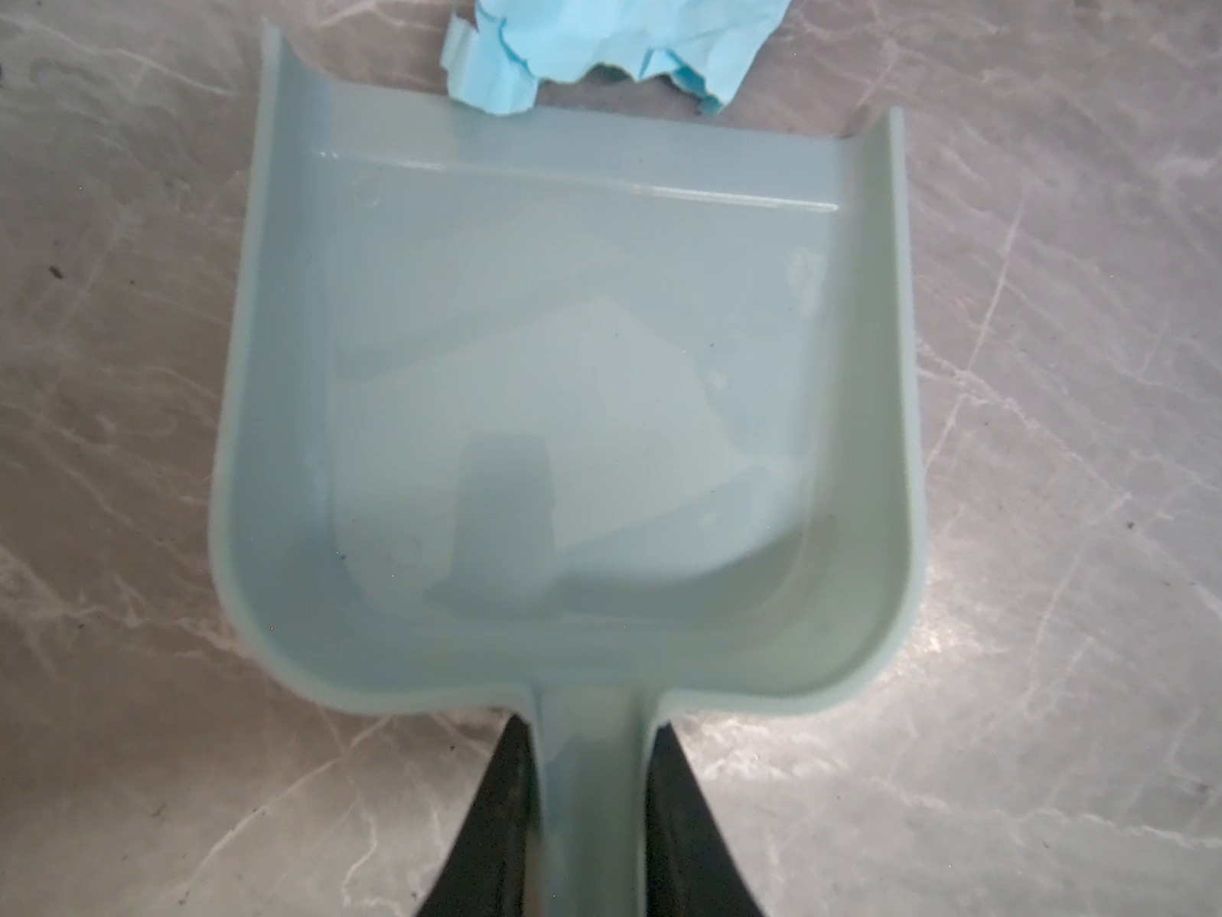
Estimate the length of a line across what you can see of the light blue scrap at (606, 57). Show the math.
Real size ≈ 6.8 cm
Endpoints: (441, 57), (754, 57)
Size in the image = 754 - 441 = 313 px
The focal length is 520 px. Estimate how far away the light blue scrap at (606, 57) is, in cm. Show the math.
Depth = focal length · real size / size in the image = 520 · 6.8 / 313 = 11.3 cm
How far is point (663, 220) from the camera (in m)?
0.12
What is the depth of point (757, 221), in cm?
11.7
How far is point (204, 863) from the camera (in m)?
0.12
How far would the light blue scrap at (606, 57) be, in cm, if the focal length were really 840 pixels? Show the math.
Depth = focal length · real size / size in the image = 840 · 6.8 / 313 = 18.2 cm
